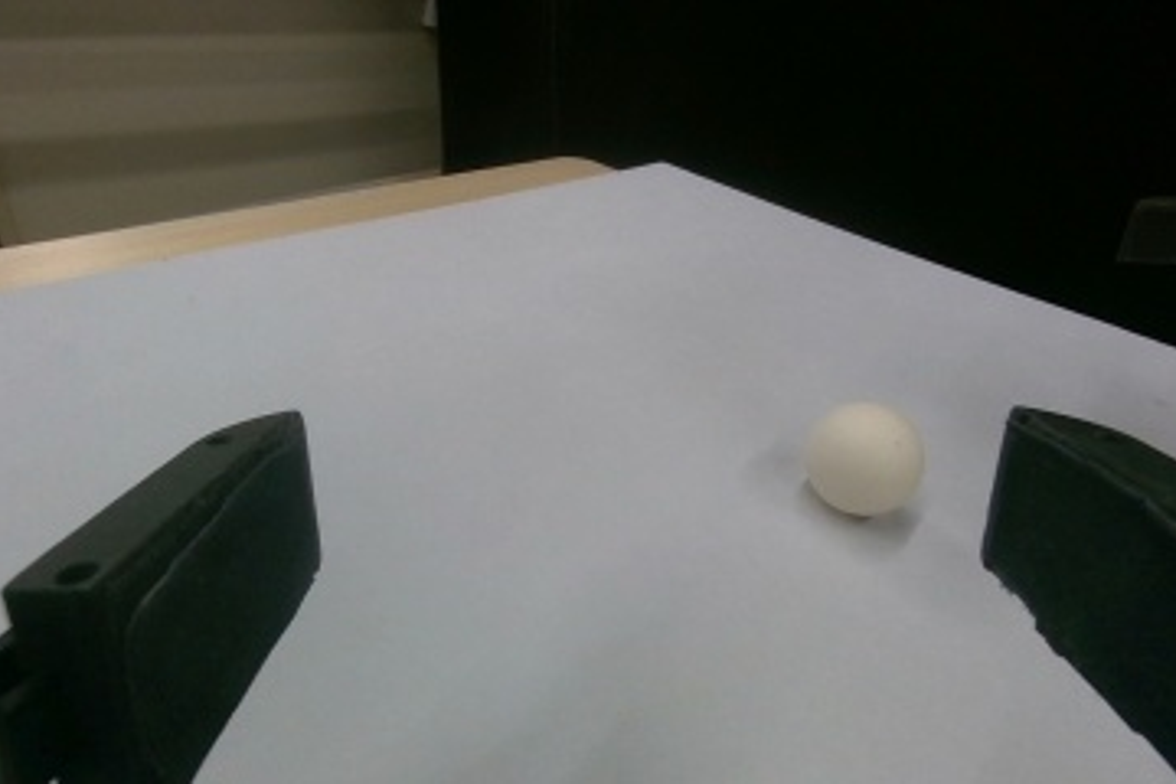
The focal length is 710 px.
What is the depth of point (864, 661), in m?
0.205
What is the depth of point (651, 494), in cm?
25.5
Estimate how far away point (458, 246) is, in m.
0.410
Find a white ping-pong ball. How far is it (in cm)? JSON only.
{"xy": [864, 455], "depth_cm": 23.5}
